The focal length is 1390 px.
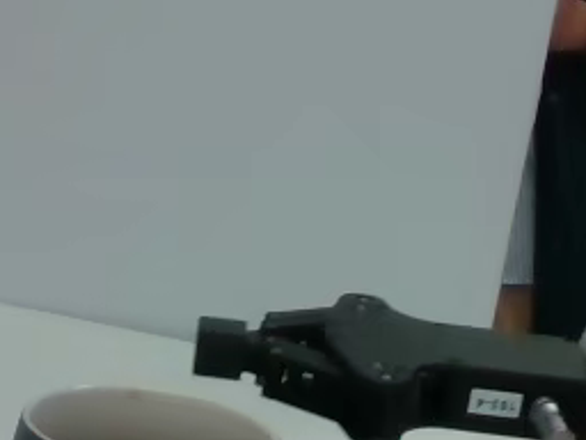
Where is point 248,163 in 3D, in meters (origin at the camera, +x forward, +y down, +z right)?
(0.902, -0.036, -0.029)

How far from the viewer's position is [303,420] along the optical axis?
757 millimetres

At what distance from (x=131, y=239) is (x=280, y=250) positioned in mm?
99

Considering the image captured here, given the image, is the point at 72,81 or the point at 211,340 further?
the point at 72,81

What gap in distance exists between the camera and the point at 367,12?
0.880m

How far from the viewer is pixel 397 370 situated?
18.05 inches

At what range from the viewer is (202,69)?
898 millimetres

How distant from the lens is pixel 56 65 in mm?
911

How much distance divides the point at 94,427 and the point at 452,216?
1.572ft

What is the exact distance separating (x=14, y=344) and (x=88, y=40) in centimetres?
21.3

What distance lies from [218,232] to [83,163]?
0.332ft

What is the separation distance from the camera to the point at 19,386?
2.430 feet

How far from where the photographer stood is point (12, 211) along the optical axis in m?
0.927

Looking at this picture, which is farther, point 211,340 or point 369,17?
point 369,17

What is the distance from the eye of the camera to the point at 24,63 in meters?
0.914

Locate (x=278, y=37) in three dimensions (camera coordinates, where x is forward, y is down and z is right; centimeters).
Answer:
(88.9, -11.5, -1.0)

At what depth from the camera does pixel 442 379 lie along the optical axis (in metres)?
0.463

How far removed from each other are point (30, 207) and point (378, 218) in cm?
23.1

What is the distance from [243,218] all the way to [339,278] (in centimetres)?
7.3

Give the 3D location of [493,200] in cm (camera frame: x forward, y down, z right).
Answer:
(89.3, -1.2, 12.5)
